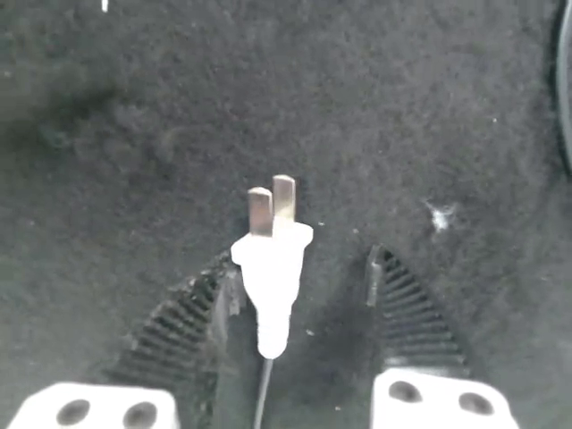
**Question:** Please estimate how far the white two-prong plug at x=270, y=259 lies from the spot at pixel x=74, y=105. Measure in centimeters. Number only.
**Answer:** 6.3

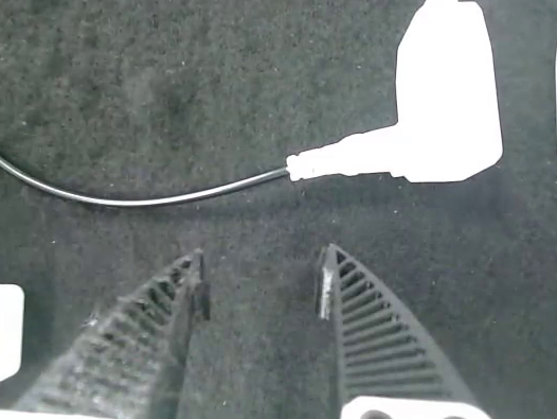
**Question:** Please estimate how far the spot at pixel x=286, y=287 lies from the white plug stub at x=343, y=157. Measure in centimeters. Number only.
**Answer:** 4.5

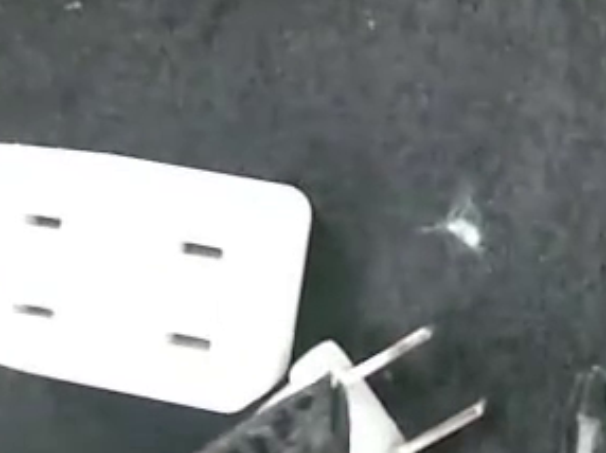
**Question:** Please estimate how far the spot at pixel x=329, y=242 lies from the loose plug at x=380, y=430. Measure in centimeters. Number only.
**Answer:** 2.8

